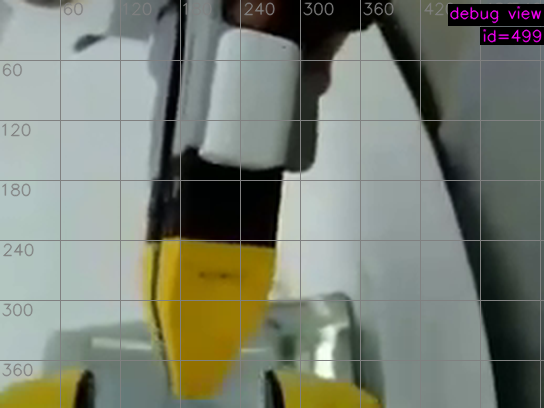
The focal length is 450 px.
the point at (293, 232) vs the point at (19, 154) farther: point at (19, 154)
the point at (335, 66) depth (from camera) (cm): 43.1
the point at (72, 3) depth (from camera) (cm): 12.5
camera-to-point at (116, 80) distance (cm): 57.1
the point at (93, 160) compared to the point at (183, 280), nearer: point at (183, 280)
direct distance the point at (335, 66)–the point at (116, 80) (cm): 31.2
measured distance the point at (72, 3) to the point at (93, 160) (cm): 39.4
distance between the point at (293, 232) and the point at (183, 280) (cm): 24.4
